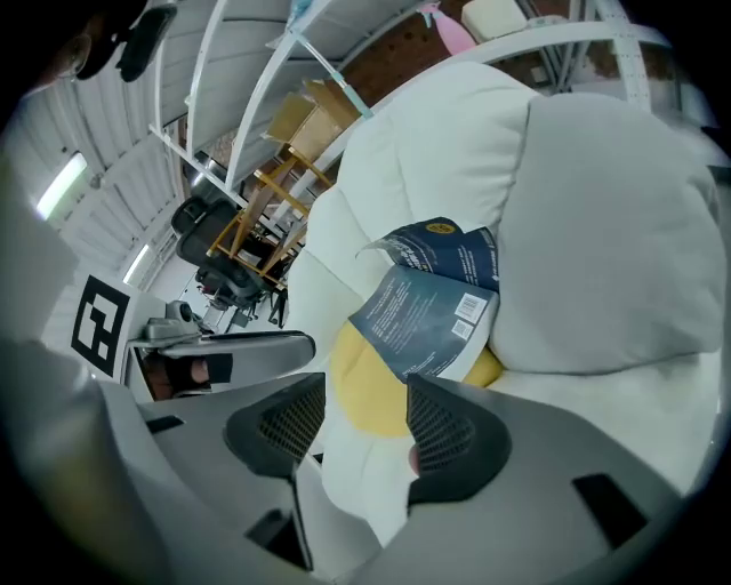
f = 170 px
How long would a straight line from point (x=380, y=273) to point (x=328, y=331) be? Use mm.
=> They're about 224 millimetres apart.
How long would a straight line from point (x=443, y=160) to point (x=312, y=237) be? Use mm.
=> They're about 414 millimetres apart.
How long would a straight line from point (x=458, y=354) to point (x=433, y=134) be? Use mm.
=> They're about 291 millimetres apart.
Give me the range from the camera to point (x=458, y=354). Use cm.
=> Its depth is about 20.2 centimetres.
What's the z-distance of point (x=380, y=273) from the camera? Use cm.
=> Roughly 46.4 centimetres.
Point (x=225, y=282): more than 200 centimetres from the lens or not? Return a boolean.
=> False
